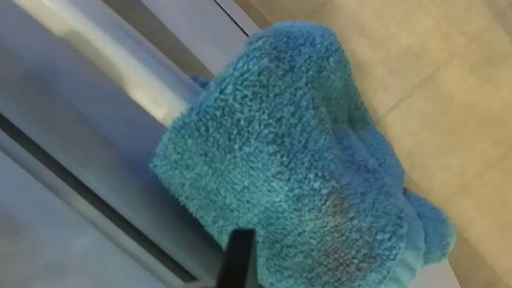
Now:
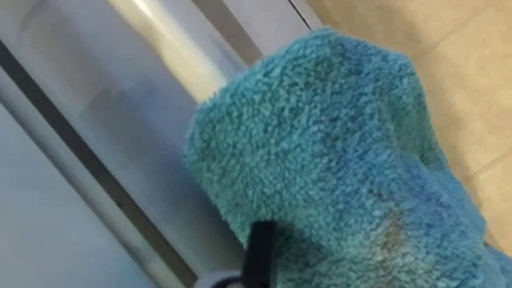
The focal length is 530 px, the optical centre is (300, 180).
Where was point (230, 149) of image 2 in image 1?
[202, 158]
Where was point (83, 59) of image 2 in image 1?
[42, 87]
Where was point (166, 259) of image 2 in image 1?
[157, 253]
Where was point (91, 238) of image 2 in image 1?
[103, 250]
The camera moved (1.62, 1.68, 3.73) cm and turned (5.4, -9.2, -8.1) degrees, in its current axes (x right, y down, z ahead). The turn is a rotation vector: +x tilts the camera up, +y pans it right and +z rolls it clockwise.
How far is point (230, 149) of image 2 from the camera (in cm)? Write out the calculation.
Same point in image 1: (202, 158)
Lens distortion: small
Corrected for the turn = (202, 158) rotated by (-5.4, 9.2, 8.1) degrees = (288, 200)
Shift in x = 288 − 230 = 58 px
Pixels from centre = 288 − 300 = -12 px
Depth = (focal length × move right − pixels from centre × move ahead) ÷ shift = (530 × 1.62 − (-12) × 3.73) ÷ 58 = (858.6 − (-44.76)) ÷ 58 = 903.36 ÷ 58 = 15.6 cm
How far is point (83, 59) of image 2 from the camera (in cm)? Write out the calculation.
Same point in image 1: (42, 87)
Lens distortion: small
Corrected for the turn = (42, 87) rotated by (-5.4, 9.2, 8.1) degrees = (154, 115)
Shift in x = 154 − 83 = 71 px
Pixels from centre = 154 − 300 = -146 px
Depth = (focal length × move right − pixels from centre × move ahead) ÷ shift = (530 × 1.62 − (-146) × 3.73) ÷ 71 = (858.6 − (-544.58)) ÷ 71 = 1403.18 ÷ 71 = 19.8 cm
